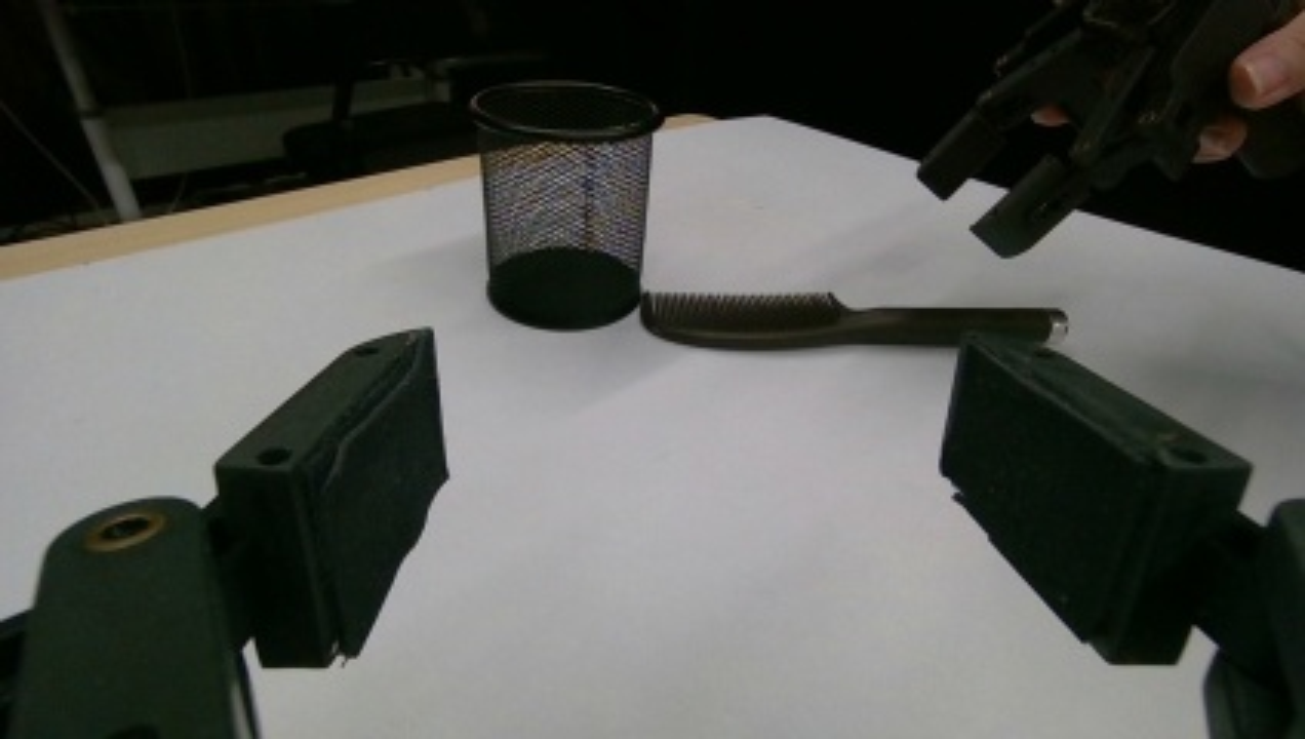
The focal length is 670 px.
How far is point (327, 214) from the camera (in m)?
0.425
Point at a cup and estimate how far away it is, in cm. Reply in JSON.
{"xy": [564, 198], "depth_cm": 29.5}
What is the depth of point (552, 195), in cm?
29.4
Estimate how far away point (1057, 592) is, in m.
0.083
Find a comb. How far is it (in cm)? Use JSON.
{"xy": [847, 321], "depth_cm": 34.4}
